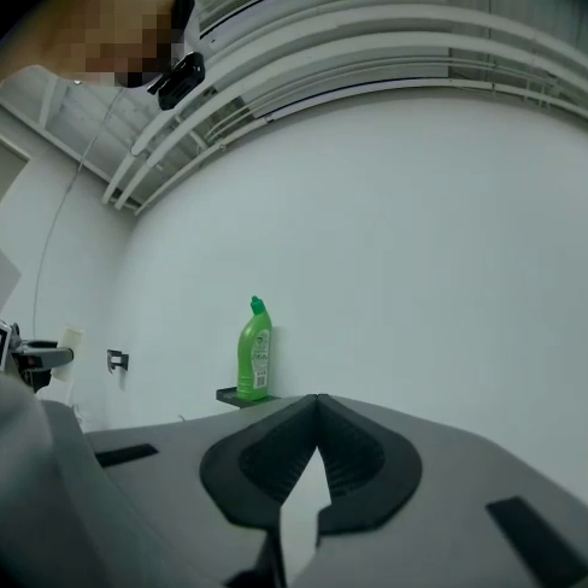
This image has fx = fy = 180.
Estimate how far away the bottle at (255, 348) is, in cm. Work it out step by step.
Real size: about 7.1 cm
Endpoints: (237, 348), (269, 349)
Size in the image = sqrt((269 - 237)^2 + (349 - 348)^2) = 32 px
Distance = focal length * real size / size in the image = 180 * 7.1 / 32 = 39.9 cm
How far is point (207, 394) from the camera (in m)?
0.488
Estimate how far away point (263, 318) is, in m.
0.417
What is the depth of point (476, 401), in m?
0.257
